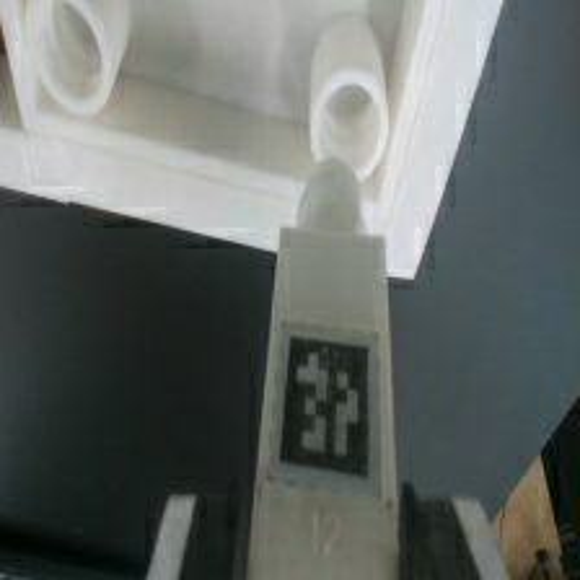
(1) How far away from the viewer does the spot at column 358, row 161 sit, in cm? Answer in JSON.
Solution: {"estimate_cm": 18.1}
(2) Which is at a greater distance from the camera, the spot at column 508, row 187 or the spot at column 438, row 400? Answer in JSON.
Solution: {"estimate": "spot at column 438, row 400"}
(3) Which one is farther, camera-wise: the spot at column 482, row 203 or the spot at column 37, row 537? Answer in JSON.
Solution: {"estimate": "spot at column 37, row 537"}
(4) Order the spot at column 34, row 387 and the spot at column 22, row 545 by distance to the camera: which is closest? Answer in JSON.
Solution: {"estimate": "spot at column 34, row 387"}
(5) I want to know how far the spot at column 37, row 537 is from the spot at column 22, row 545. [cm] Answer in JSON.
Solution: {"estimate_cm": 2.6}
